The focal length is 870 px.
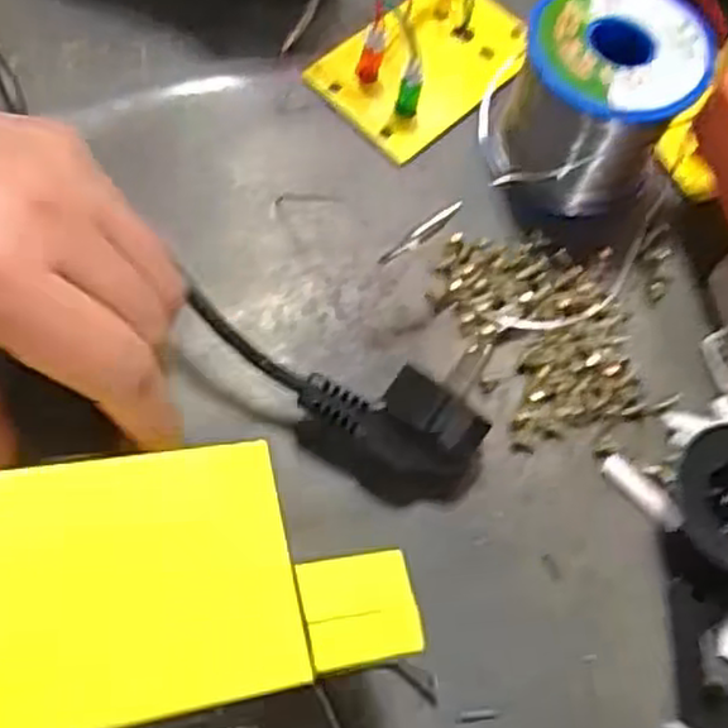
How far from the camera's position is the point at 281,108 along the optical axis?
347 mm

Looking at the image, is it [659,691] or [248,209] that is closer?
[659,691]

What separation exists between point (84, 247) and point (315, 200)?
0.138 m

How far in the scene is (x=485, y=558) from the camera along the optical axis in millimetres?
294

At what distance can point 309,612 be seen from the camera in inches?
8.81

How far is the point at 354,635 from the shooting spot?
22.6cm

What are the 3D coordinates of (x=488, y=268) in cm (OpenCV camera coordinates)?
(4.7, -3.6, 33.2)

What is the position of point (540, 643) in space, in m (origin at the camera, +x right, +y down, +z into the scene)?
(0.055, 0.087, 0.285)

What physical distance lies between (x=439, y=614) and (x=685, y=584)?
0.082 m

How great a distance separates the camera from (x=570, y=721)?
276mm

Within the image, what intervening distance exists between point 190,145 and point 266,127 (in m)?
0.032

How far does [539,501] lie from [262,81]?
194mm

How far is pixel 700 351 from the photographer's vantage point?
33.4 cm

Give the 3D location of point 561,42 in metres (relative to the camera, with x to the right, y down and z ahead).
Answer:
(0.070, -0.114, 0.307)

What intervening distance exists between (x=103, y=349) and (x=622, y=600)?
186 millimetres

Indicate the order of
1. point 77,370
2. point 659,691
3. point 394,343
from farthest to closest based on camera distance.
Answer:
point 394,343 > point 659,691 > point 77,370

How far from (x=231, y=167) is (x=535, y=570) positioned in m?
0.181

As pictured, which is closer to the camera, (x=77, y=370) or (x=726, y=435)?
(x=77, y=370)

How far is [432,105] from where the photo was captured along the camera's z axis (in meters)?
0.359

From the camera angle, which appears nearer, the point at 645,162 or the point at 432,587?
the point at 432,587

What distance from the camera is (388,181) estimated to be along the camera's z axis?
348 millimetres

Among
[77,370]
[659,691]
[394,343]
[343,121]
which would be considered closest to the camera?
[77,370]

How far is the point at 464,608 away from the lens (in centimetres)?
28.7
